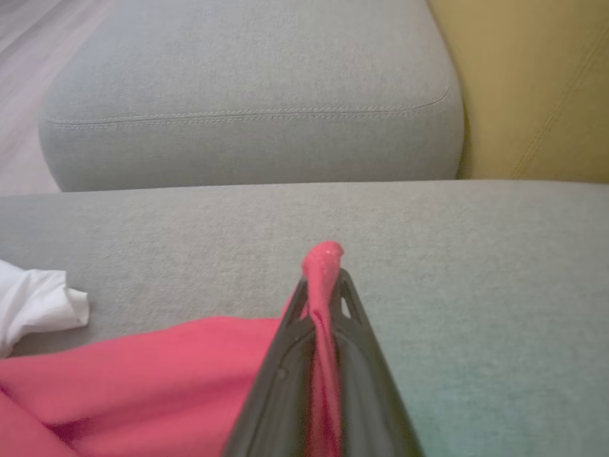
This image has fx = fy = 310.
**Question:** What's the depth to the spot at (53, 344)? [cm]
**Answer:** 16.5 cm

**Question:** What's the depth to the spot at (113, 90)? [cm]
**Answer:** 39.6 cm

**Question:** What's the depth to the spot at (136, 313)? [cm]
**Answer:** 17.1 cm

